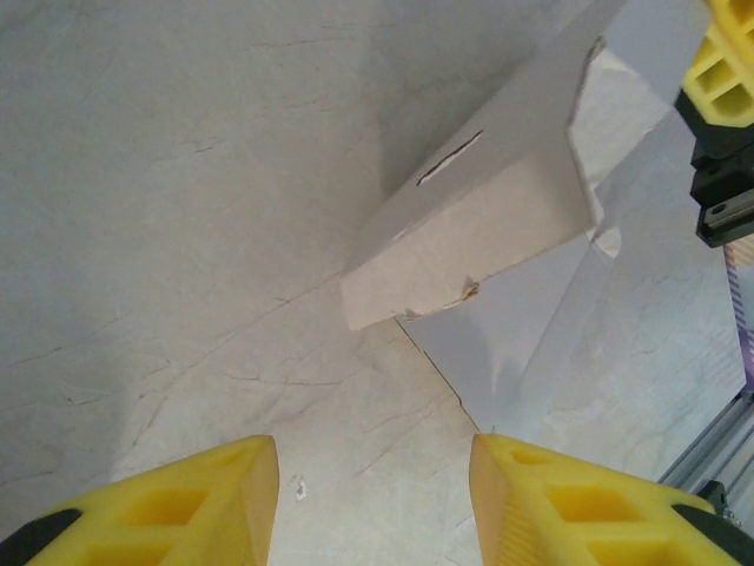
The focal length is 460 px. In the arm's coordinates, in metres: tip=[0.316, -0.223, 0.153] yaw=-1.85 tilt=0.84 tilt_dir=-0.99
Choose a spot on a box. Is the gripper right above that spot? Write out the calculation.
Box: pixel (471, 236)
Spot straight below the gripper: (192, 403)
Offset right in the image ≈ 0.041 m
Offset up in the image ≈ 0.053 m
Image right, in the arm's axes = (cos(yaw), sin(yaw)) = (cos(-1.85), sin(-1.85)) = (-0.276, -0.961)
Image up, in the arm's axes = (-sin(yaw), cos(yaw)) = (0.961, -0.276)
Move = offset right × image right + offset up × image up = 0.041 × (-0.276, -0.961) + 0.053 × (0.961, -0.276) = (0.040, -0.054) m
New position = tip + move = (0.316, -0.223) + (0.040, -0.054) = (0.356, -0.277) m
Distance to move = √(0.040² + (-0.054)²) = 0.067 m
Lined up (within 0.02 m)? 0.067 ≥ 0.02, so no
